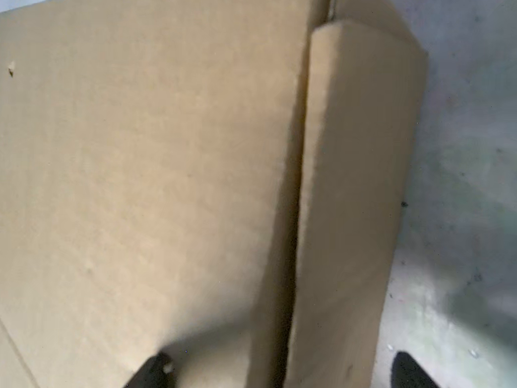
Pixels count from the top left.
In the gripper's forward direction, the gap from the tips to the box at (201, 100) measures 21 mm.
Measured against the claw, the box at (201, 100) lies left.
